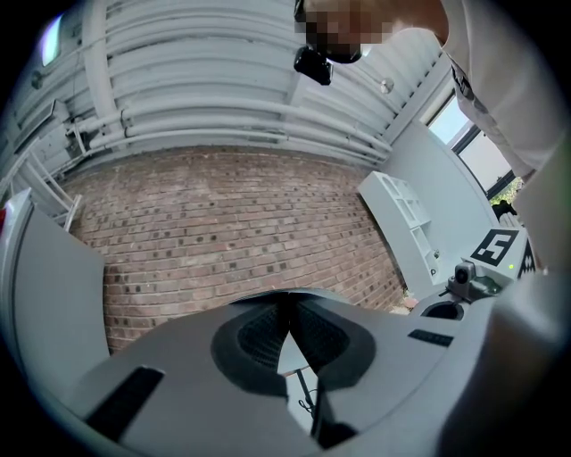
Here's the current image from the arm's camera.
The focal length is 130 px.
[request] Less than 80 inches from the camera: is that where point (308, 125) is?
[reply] yes
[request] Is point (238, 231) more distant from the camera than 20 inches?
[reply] yes
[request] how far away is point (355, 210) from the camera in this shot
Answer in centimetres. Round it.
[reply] Its depth is about 129 centimetres.
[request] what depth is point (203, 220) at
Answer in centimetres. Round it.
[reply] Looks like 73 centimetres.
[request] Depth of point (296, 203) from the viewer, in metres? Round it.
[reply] 1.05 metres.
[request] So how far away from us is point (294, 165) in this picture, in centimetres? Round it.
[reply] About 130 centimetres.
